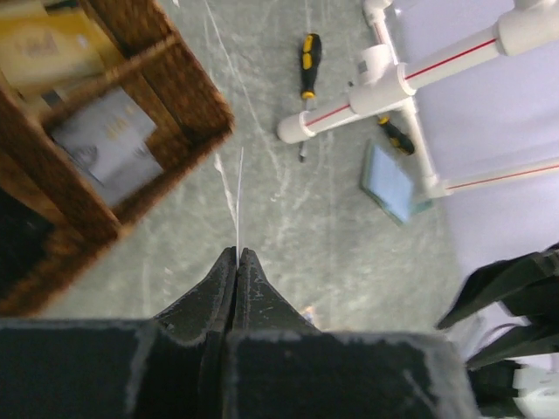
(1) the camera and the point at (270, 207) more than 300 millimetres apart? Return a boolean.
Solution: True
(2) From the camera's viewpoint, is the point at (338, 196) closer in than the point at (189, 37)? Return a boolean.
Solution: False
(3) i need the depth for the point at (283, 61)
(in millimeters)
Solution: 546 millimetres
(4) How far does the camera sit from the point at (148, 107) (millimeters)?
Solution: 376 millimetres
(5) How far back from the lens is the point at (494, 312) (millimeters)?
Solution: 925 millimetres
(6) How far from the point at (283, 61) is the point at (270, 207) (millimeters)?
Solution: 220 millimetres
